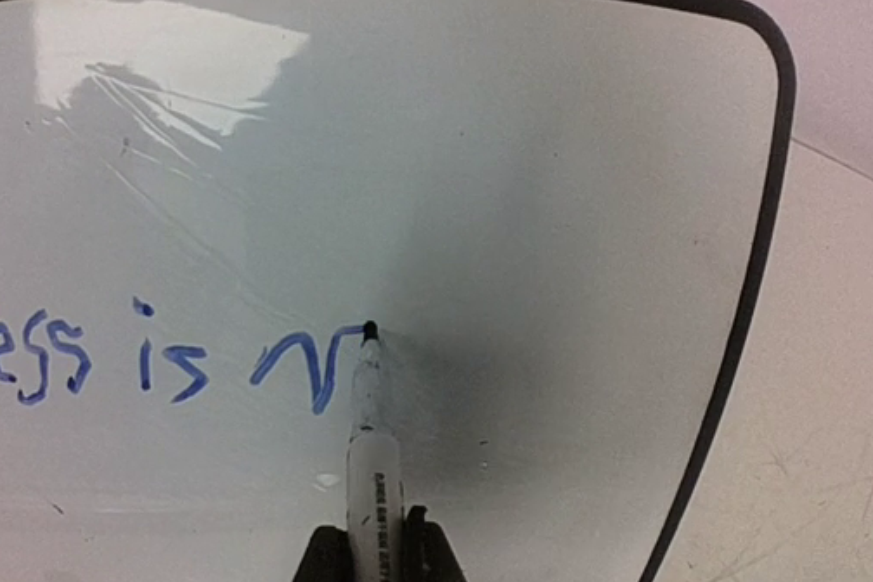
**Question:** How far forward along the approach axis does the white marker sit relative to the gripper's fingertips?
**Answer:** 13 mm

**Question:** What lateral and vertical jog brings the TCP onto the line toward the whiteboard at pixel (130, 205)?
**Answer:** left 54 mm, then up 43 mm

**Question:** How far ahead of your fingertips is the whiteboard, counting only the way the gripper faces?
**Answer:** 52 mm

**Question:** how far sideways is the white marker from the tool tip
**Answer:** left 2 mm

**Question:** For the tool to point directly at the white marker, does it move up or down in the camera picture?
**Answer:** up

